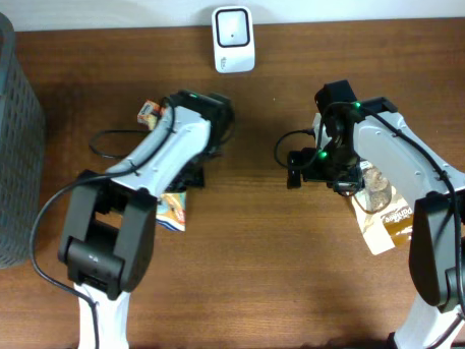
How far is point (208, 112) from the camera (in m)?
0.649
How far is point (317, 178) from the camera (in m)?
0.801
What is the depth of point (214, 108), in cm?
65.9
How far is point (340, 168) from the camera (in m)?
0.769
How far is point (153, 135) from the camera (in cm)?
59.3
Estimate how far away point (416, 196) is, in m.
0.519
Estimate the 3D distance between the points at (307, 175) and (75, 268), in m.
0.420
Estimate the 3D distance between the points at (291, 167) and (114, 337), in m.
0.400
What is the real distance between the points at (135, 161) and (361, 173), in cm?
46.1
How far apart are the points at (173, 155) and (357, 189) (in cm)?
39.6
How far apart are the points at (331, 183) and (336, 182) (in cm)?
1.4
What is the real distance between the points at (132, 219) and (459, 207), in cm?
35.5
